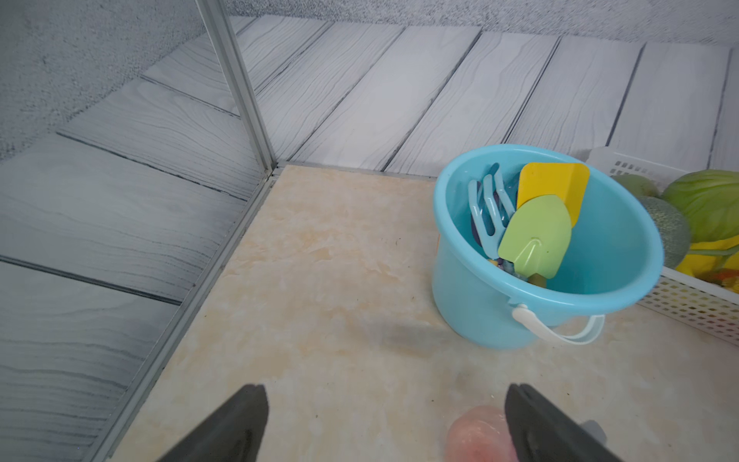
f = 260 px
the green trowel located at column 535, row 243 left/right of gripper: right
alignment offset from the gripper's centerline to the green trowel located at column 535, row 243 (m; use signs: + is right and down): [0.18, 0.05]
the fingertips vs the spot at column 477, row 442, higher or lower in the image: higher
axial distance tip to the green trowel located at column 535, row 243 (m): 0.20
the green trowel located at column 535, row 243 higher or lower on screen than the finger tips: higher
